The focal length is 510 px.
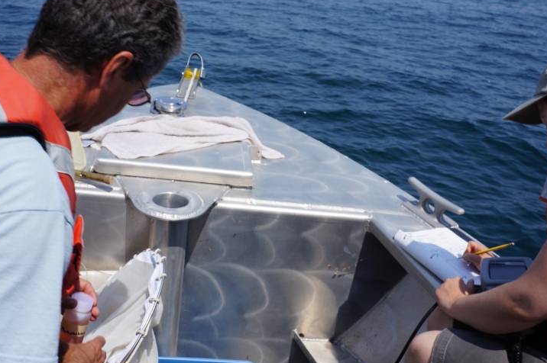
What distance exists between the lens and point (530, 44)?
1833 cm

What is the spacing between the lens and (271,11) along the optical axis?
66.3 ft

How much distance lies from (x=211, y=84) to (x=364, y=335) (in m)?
7.78

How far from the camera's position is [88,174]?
220 cm

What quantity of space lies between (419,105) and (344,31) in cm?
836

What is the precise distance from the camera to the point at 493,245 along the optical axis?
4977mm

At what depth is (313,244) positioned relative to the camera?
2.31 metres

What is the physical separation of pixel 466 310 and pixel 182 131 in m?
1.61

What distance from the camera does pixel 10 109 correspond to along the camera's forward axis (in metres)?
0.84

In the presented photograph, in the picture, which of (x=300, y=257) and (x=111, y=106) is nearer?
(x=111, y=106)

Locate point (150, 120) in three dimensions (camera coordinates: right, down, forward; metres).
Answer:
(-0.64, -0.32, 2.65)

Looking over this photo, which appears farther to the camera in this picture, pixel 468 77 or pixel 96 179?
pixel 468 77

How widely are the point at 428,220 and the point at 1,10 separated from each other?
14.9 metres

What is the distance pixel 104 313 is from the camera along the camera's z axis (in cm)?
177

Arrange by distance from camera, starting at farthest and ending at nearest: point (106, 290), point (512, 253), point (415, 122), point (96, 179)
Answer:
point (415, 122) → point (512, 253) → point (96, 179) → point (106, 290)

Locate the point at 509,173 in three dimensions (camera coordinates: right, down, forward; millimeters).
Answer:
(3224, -108, 6938)

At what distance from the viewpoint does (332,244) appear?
2323mm

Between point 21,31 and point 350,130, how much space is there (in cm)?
849

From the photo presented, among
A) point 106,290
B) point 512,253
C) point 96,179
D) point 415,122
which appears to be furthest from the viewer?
point 415,122

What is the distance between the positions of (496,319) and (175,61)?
10.1 meters

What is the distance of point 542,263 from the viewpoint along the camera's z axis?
134cm

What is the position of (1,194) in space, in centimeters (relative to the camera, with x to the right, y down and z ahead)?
(-42, 2, 78)

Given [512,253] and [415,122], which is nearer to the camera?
[512,253]
